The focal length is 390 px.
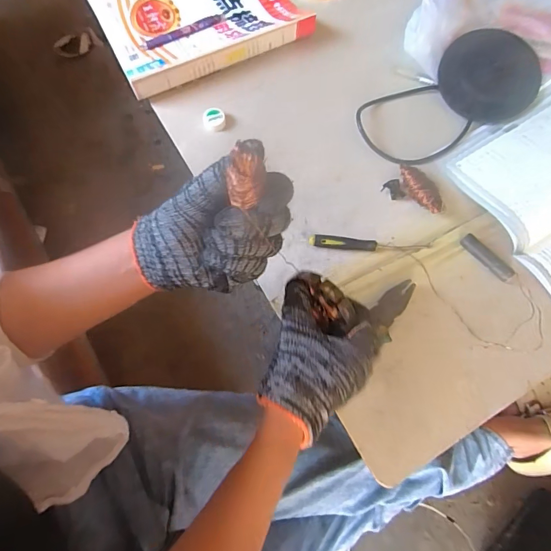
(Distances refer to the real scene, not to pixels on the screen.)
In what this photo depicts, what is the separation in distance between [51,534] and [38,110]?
1.188 m

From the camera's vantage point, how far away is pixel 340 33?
0.631 m

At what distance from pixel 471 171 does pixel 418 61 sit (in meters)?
0.186

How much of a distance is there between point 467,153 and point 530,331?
26.1cm

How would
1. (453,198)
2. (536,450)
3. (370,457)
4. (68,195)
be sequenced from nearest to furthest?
(370,457) < (453,198) < (536,450) < (68,195)

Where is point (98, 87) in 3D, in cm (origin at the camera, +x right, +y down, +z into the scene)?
(-52.5, -55.6, 114.8)

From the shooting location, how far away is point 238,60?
1.943 ft

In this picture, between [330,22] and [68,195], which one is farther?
[68,195]

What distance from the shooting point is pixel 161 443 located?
0.432 metres

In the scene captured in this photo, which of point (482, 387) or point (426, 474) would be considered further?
point (426, 474)

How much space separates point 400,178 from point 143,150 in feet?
2.594

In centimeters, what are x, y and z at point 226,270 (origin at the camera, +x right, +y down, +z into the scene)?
(-3.6, -0.3, 28.4)

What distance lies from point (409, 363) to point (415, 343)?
2.7 cm

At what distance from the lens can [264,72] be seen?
611 mm

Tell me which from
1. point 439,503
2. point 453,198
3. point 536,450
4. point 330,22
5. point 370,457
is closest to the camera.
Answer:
point 370,457

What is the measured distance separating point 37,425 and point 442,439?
0.404 m

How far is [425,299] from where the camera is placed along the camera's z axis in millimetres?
495

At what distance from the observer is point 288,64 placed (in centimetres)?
61.7

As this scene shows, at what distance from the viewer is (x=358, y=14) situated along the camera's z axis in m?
0.638

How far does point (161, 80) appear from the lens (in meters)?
0.557

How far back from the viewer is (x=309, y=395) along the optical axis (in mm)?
325

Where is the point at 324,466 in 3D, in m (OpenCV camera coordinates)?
(0.063, 0.247, 0.501)
